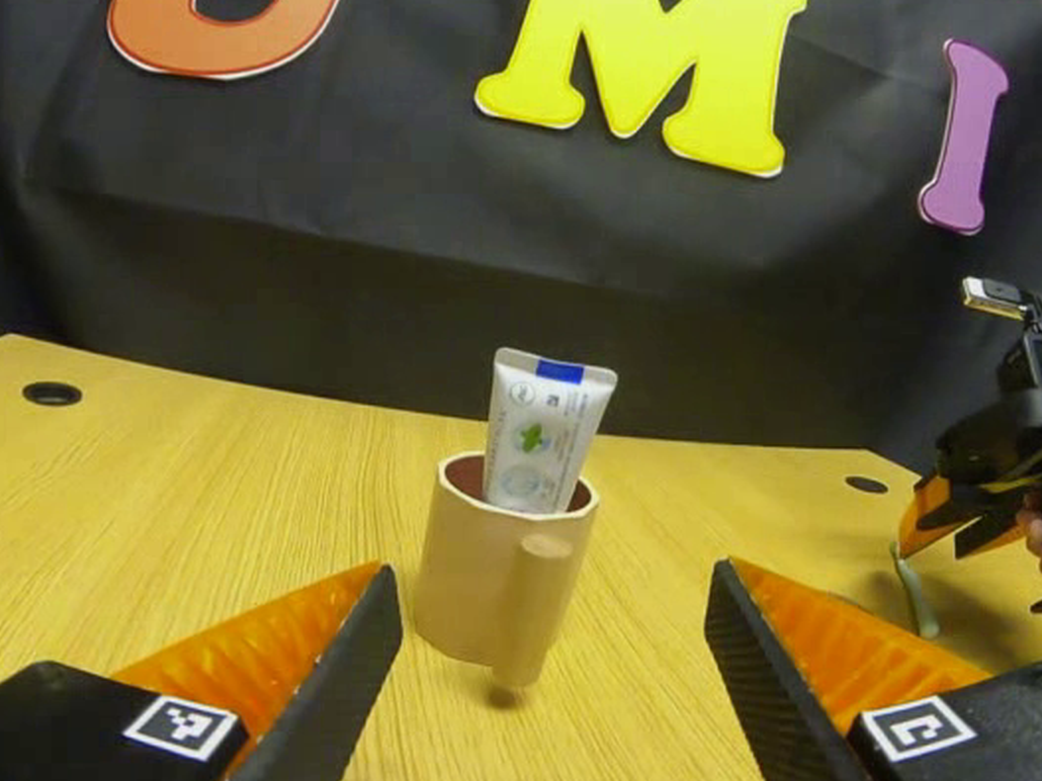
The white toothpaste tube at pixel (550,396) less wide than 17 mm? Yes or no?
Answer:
no
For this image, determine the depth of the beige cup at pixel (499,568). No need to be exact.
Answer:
It's roughly 244 mm from the lens.
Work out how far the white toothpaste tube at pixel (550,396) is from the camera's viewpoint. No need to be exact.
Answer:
Estimated at 240 mm.
